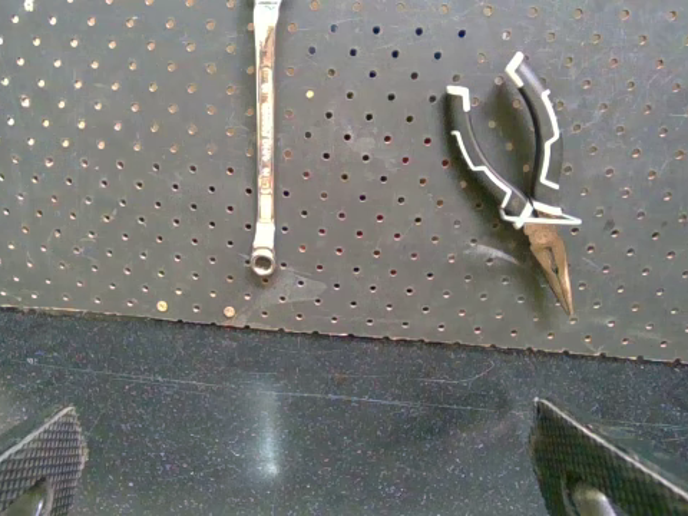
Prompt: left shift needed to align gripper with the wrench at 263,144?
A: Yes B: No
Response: A

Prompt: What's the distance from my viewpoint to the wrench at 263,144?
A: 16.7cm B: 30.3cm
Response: B

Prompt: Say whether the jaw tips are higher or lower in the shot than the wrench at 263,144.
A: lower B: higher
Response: A

